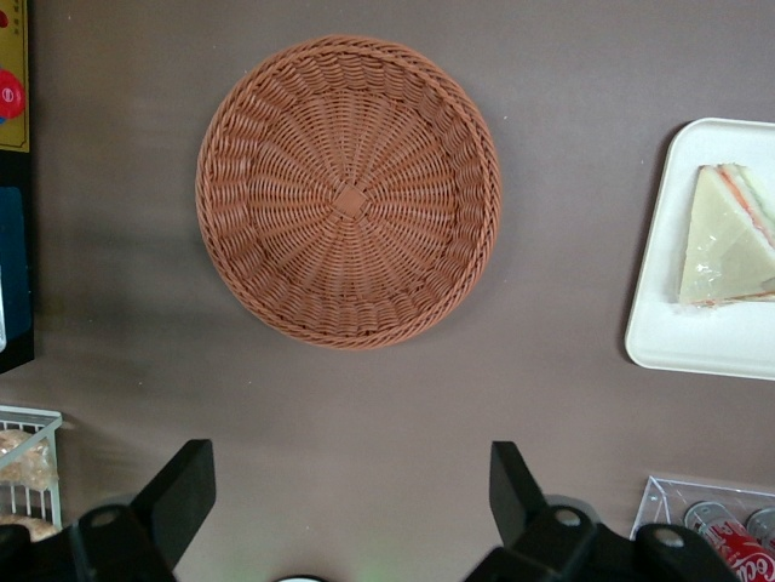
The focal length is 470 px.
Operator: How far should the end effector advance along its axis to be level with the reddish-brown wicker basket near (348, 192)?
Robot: roughly 345 mm
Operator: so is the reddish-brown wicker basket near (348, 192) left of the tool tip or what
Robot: yes
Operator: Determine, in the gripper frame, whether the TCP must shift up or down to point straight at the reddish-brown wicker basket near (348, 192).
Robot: up
